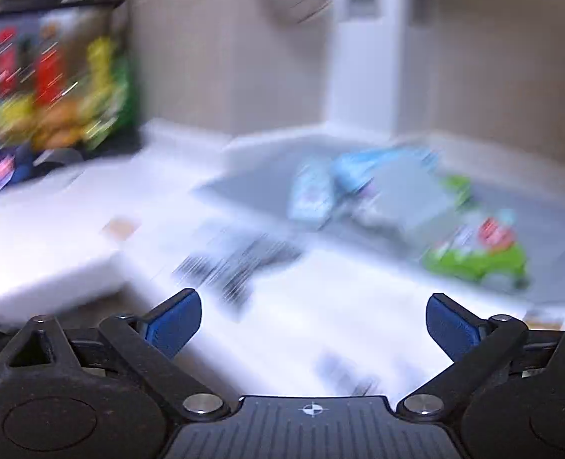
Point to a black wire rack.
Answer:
(43, 82)

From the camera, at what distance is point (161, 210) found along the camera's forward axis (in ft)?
1.463

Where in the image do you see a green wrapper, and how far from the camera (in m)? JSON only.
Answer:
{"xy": [479, 258], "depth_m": 0.304}

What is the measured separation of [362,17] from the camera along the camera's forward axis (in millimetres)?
537

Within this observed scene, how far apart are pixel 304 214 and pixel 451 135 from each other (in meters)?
0.370

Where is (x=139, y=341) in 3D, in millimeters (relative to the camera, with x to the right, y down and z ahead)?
(-34, 26, 81)

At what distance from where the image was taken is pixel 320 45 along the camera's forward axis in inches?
24.20

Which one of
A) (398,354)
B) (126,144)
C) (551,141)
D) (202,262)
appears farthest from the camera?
(126,144)

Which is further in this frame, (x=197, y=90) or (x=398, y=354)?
(x=197, y=90)

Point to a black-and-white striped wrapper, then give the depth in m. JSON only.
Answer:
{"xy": [233, 263], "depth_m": 0.333}

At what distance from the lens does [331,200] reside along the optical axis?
17.80 inches

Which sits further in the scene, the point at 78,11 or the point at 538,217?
the point at 78,11

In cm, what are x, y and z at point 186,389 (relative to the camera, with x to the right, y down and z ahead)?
(-1.8, 3.0, 6.4)

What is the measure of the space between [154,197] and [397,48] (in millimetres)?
434

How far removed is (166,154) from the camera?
649mm

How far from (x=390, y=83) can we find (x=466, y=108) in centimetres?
16.0

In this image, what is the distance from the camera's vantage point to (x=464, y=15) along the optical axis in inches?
20.66

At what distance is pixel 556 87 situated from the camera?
45.8 centimetres

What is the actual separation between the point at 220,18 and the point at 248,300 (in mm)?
432

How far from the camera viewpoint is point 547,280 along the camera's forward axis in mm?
279
